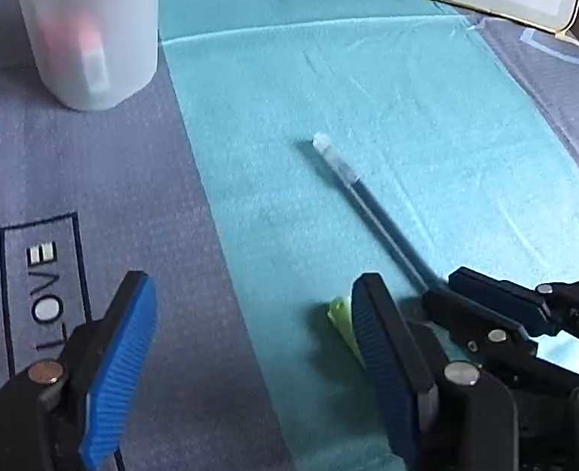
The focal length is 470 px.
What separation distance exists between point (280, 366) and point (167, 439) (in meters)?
0.05

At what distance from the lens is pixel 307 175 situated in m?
0.23

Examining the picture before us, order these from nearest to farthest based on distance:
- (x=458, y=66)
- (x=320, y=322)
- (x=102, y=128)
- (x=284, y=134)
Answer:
(x=320, y=322) < (x=102, y=128) < (x=284, y=134) < (x=458, y=66)

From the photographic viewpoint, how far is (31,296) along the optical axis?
175 millimetres

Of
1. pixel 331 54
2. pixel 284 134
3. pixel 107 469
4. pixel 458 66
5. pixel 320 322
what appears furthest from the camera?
pixel 458 66

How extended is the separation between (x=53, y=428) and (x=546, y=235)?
0.26m

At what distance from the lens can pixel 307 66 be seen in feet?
0.90

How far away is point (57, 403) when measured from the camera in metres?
0.07

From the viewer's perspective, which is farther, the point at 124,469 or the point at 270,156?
the point at 270,156

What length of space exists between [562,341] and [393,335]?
0.17 meters

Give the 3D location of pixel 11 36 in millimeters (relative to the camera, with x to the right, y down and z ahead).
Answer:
(-181, -124, 241)

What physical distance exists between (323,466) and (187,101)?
0.639 ft

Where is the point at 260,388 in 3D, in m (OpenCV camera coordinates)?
(-0.011, 0.061, 0.179)

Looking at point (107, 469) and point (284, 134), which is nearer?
point (107, 469)

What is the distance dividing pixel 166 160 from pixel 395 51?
0.18 metres

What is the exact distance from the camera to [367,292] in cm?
11.3

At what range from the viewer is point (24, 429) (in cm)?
6.3

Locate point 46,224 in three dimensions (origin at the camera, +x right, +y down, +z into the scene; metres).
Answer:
(-0.111, -0.002, 0.192)

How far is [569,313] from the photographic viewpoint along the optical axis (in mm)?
165

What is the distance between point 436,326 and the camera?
19.7cm

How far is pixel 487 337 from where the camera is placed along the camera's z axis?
165 millimetres

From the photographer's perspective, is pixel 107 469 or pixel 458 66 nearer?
pixel 107 469

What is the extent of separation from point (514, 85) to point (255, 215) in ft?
0.77
